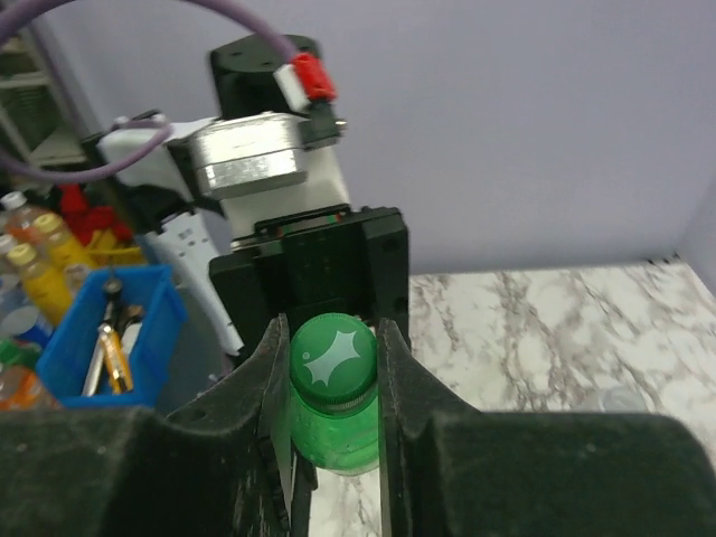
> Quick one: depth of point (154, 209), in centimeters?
Approximately 51.7cm
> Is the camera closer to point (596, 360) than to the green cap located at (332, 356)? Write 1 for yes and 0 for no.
0
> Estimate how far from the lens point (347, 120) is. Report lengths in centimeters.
Approximately 69.2cm
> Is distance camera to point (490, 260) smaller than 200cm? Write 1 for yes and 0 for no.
1
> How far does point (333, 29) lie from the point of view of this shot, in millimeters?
Approximately 603mm
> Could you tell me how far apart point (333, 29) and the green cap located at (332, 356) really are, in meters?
Approximately 0.599m
